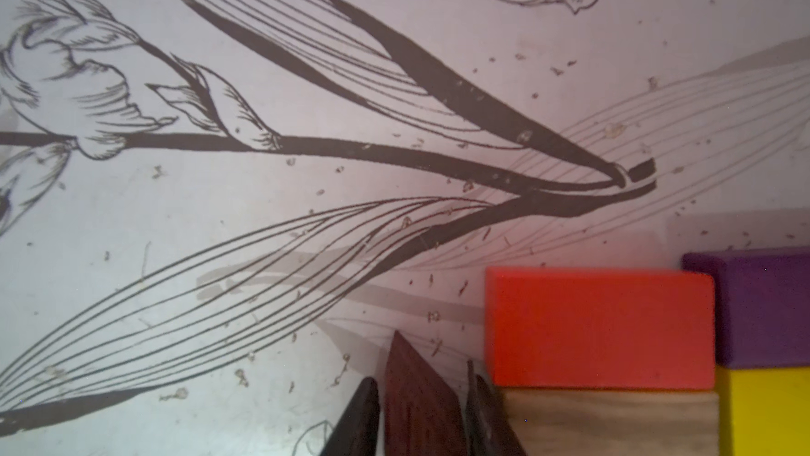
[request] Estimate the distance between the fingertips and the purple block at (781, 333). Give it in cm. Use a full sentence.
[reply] From the end effector fingertips to the purple block at (781, 333) it is 10.1 centimeters.
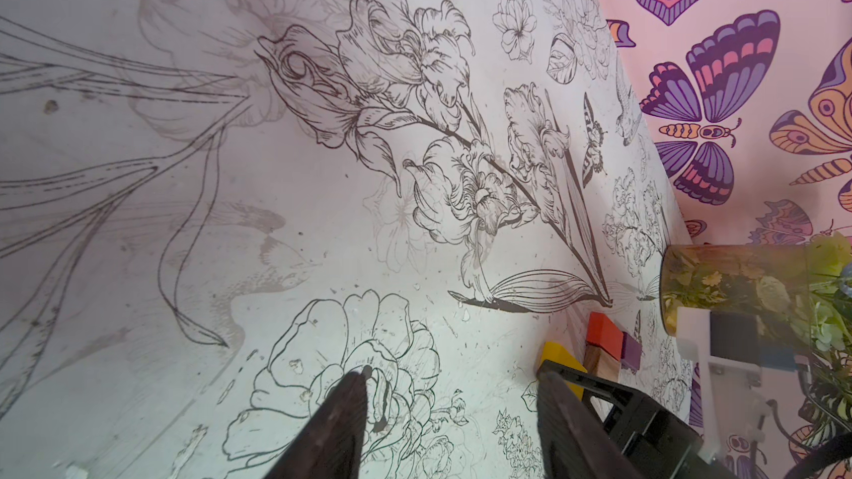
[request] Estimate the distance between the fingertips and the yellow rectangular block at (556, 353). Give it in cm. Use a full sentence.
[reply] From the end effector fingertips to the yellow rectangular block at (556, 353) it is 22.5 centimeters.
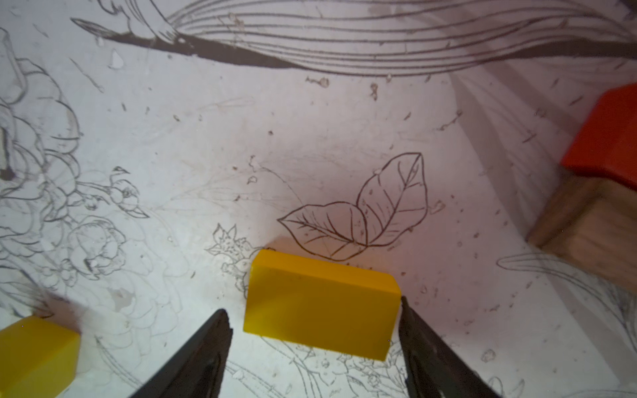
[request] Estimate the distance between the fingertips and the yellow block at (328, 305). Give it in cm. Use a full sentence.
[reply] From the end effector fingertips to the yellow block at (328, 305) it is 1.3 centimeters.
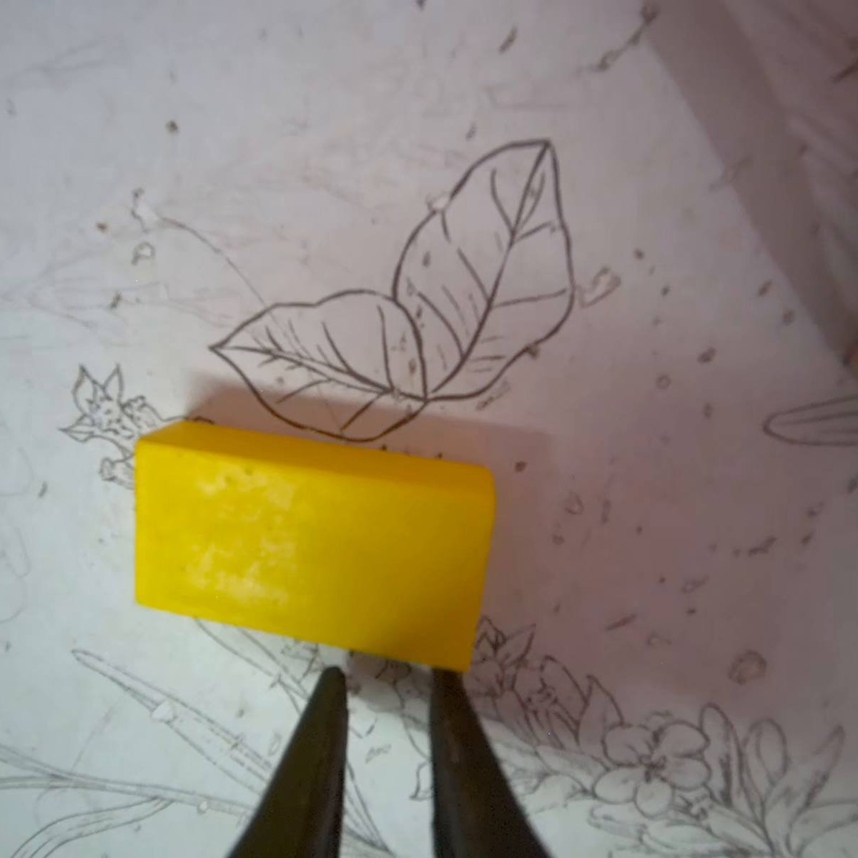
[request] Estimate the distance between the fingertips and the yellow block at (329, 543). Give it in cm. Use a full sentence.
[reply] From the end effector fingertips to the yellow block at (329, 543) it is 3.7 centimeters.
